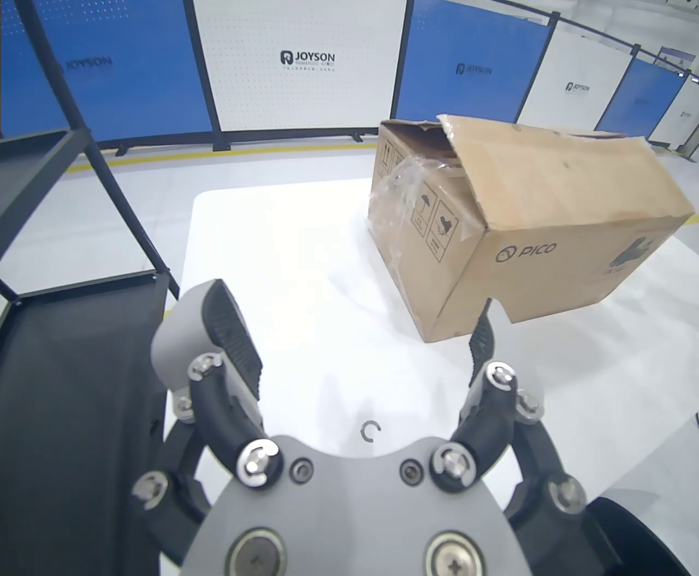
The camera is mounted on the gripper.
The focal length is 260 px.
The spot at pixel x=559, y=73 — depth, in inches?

About 89.5 inches

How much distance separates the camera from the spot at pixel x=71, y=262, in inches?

About 44.2 inches

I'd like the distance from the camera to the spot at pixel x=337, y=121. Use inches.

About 86.6 inches

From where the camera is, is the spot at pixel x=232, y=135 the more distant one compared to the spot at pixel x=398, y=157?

Yes

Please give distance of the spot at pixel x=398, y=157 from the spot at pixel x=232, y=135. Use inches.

About 91.1 inches

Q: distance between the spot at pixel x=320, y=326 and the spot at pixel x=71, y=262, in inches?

About 59.7 inches

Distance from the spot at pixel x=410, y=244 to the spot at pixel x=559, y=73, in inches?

About 133.5 inches

